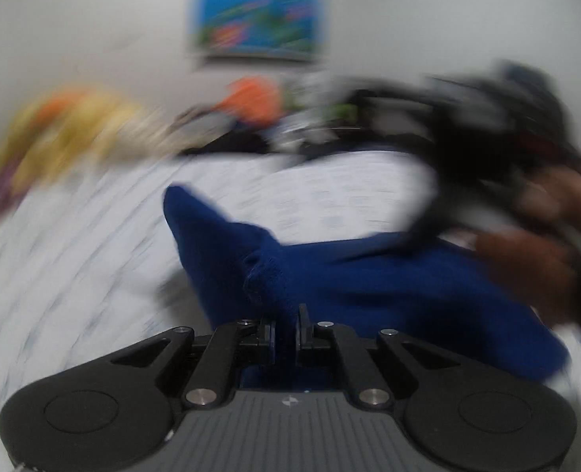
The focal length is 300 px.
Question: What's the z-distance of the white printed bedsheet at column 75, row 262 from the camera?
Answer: 13.5 in or so.

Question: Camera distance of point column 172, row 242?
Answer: 15.9 in.

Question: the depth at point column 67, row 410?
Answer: 1.7 in.

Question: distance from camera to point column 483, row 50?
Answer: Maybe 60.8 in.

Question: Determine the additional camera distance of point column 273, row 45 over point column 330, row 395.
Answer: My estimate is 83.4 in.

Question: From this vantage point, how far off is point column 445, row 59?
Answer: 73.4 in from the camera.

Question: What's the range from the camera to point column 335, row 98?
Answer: Estimated at 107.4 in.

